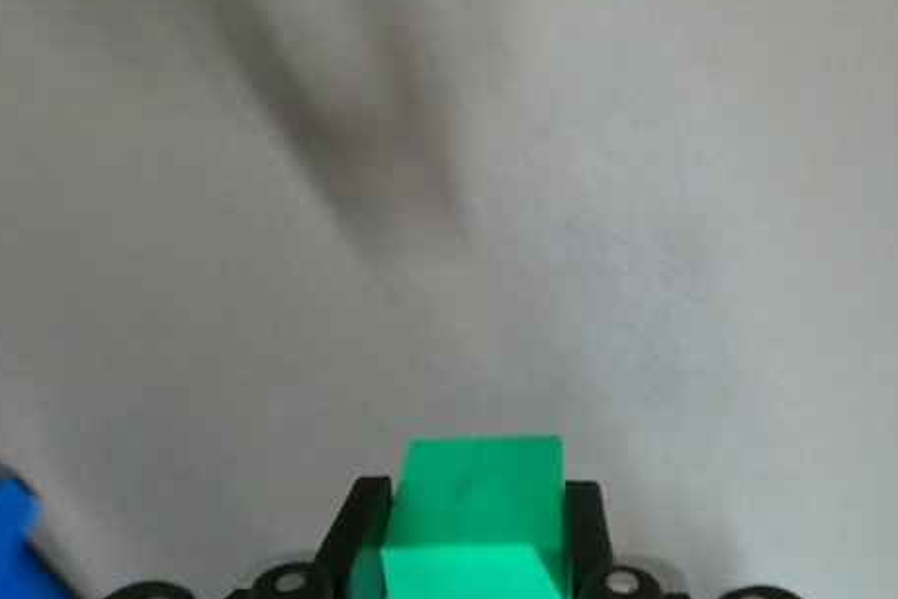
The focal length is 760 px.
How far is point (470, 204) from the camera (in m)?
0.243
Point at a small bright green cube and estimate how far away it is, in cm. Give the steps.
Location: (472, 543)
Edges: (382, 559), (564, 554)
Apparent size = √((564 - 382)² + (559 - 554)²) = 182 px
Actual size ≈ 3.2 cm
Distance from the camera = focal length · actual size / apparent size = 760 · 3.2 / 182 = 13.4 cm
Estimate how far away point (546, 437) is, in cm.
16.0
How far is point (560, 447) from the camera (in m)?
0.156
